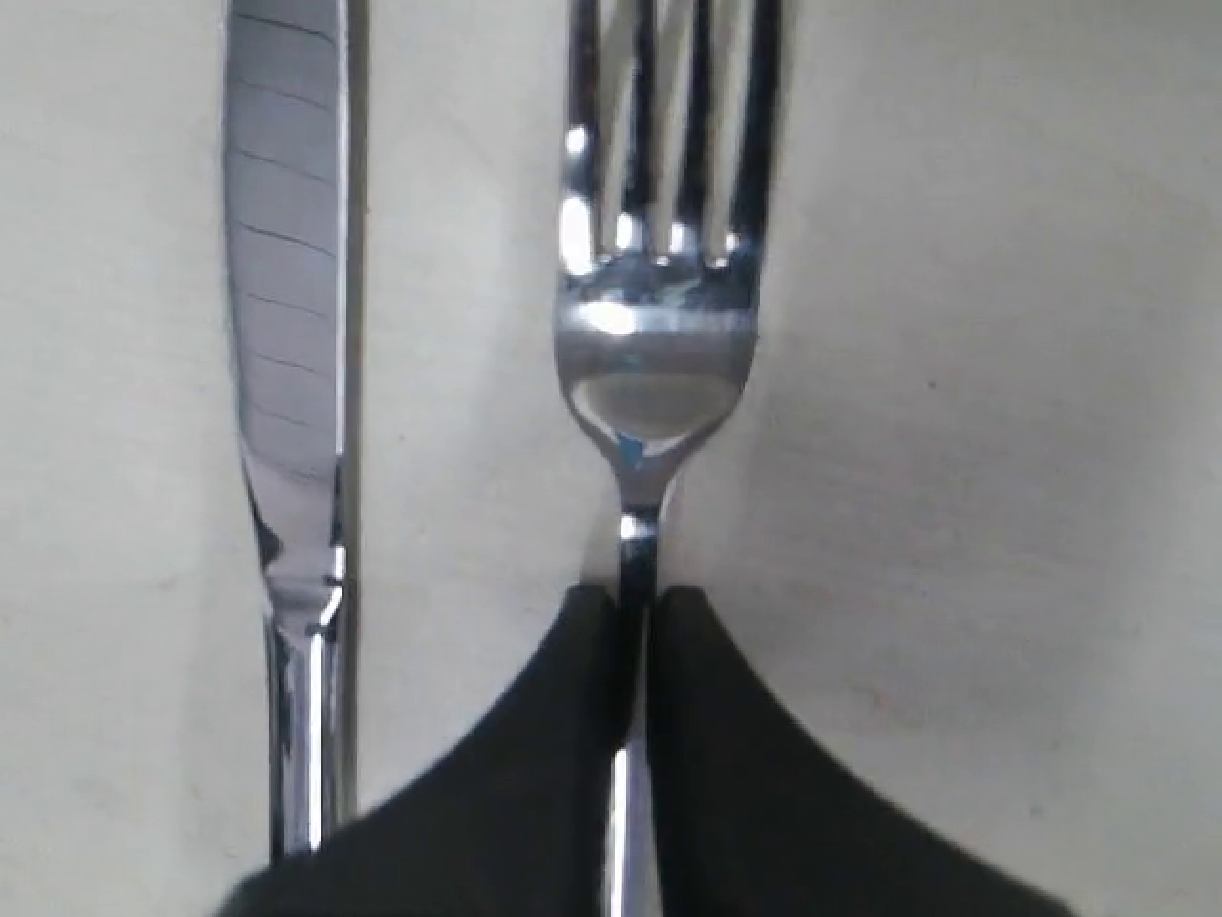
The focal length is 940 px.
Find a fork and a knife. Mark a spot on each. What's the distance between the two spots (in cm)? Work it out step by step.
Fork: pixel (655, 306), depth ≈ 10.8 cm
Knife: pixel (294, 62), depth ≈ 11.7 cm
Difference in the image plane ≈ 5.4 cm
Depth difference = 11.7 - 10.8 = 0.9 cm
Straight-line distance = sqrt(difference in the image plane^2 + depth difference^2) = sqrt(5.4^2 + 0.9^2) = 5.5 cm
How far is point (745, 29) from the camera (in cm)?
10.7
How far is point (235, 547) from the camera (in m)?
0.131
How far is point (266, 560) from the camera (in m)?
0.130
